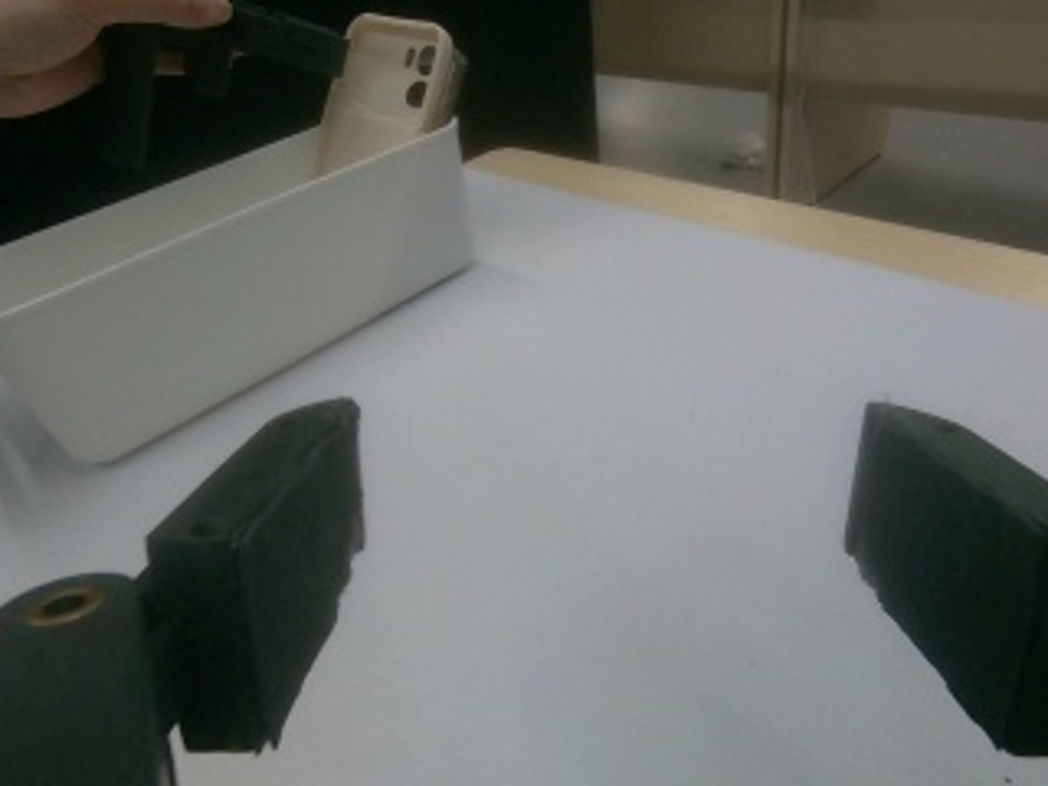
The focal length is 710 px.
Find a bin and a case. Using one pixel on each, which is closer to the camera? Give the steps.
Bin: at (207, 309), depth ≈ 36.1 cm
Case: at (384, 90), depth ≈ 45.1 cm
Comparison: 36.1 < 45.1
Closer to the camera: bin
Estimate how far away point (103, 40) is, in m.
0.34
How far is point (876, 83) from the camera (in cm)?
159.1
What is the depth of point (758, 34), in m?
1.69
